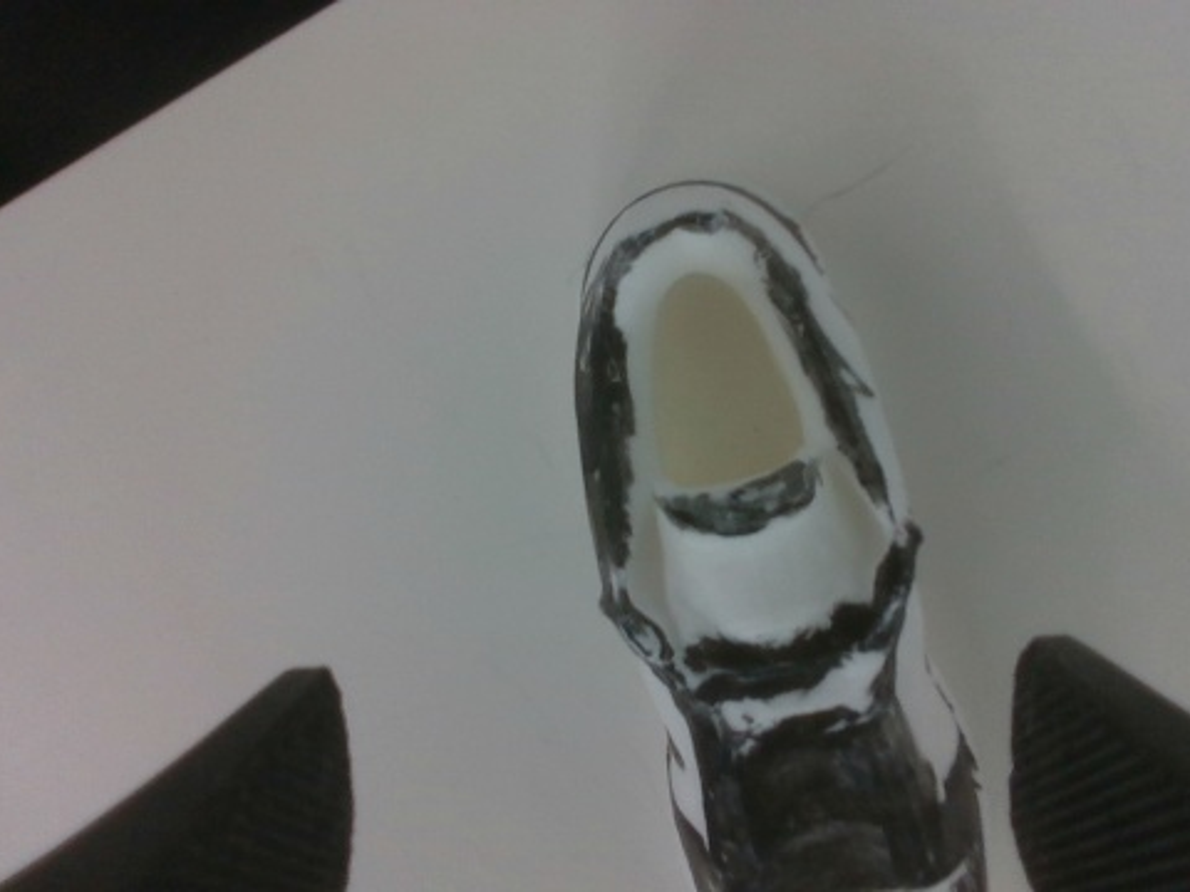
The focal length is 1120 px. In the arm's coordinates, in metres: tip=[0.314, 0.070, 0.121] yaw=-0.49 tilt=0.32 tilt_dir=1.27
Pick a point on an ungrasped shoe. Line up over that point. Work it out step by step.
Ungrasped shoe: pixel (759, 519)
Spot straight below the gripper: (708, 638)
Offset right in the image ~ 0.008 m
Offset up in the image ~ 0.018 m
Image right, in the arm's axes = (cos(yaw), sin(yaw)) = (cos(-0.49), sin(-0.49)) = (0.882, -0.471)
Image up, in the arm's axes = (-sin(yaw), cos(yaw)) = (0.471, 0.882)
Move = offset right * image right + offset up * image up = 0.008 * (0.882, -0.471) + 0.018 * (0.471, 0.882) = (0.016, 0.012) m
Target = tip + move = (0.314, 0.070) + (0.016, 0.012) = (0.330, 0.082) m
Distance to move = sqrt(0.016**2 + 0.012**2) = 0.02000 m
Lined up before moving (within 0.02 m)? 0.02000 >= 0.02, so no
